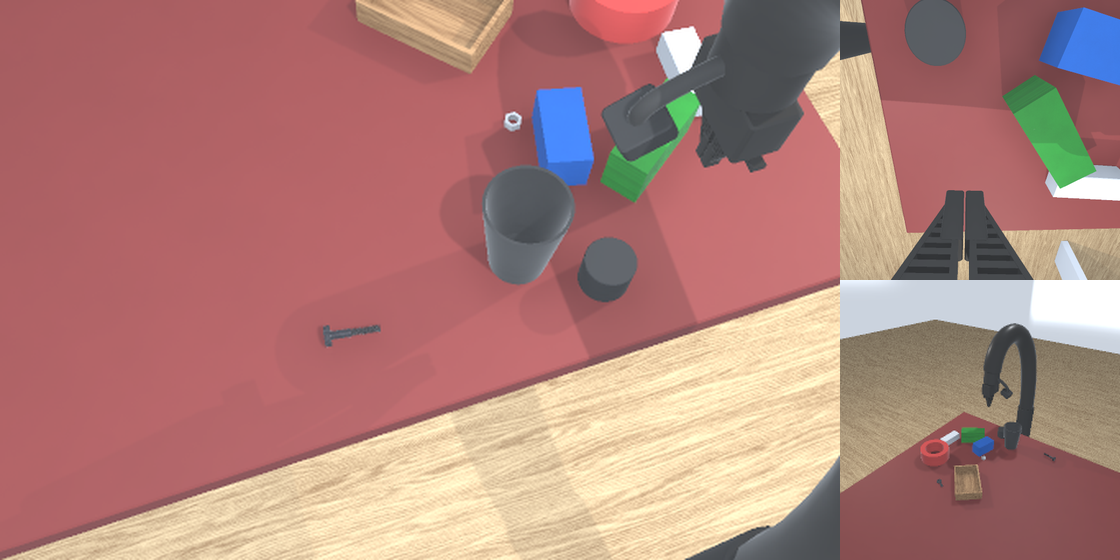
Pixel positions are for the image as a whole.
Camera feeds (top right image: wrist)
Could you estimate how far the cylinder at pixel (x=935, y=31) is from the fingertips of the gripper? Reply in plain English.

Measured from the fingertips, the cylinder at pixel (x=935, y=31) is 131 mm away.

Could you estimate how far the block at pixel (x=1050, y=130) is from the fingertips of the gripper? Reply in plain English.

Measured from the fingertips, the block at pixel (x=1050, y=130) is 121 mm away.

